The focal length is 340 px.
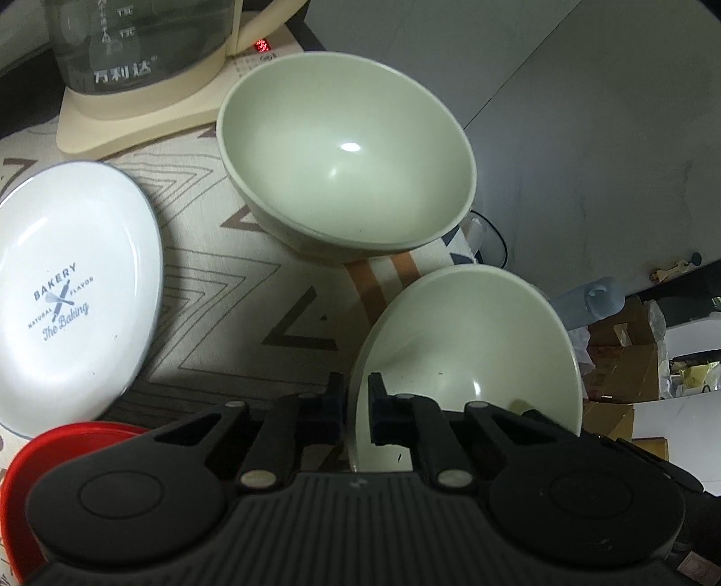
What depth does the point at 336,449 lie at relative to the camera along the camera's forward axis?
0.19 m

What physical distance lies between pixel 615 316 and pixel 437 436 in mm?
1141

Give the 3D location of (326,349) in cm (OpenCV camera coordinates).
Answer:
(-1.9, 2.9, 19.6)

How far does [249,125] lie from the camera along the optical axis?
17.4 cm

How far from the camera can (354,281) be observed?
0.704 ft

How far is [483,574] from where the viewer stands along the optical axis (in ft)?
0.11

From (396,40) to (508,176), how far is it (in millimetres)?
485

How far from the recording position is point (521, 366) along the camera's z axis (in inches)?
7.52

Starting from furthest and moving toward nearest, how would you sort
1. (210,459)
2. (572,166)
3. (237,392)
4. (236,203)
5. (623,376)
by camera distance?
(623,376) > (572,166) > (236,203) > (237,392) > (210,459)

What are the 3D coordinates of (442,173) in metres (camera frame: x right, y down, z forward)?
(0.054, -0.081, 0.200)

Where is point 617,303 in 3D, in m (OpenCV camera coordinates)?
(0.415, 0.006, 0.419)

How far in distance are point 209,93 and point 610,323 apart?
3.854ft

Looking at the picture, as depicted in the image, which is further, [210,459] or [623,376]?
[623,376]

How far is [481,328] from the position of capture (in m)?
0.20

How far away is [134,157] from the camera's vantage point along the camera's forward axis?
189mm

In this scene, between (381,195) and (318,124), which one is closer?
(318,124)

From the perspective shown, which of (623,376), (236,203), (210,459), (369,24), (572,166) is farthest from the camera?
(623,376)

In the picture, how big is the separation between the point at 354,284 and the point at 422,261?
5.4cm

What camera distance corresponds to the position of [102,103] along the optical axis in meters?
0.15

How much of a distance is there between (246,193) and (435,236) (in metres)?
0.09

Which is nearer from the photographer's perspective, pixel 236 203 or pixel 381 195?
pixel 236 203

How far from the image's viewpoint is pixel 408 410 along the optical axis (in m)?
0.10

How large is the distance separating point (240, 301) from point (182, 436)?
0.12 metres
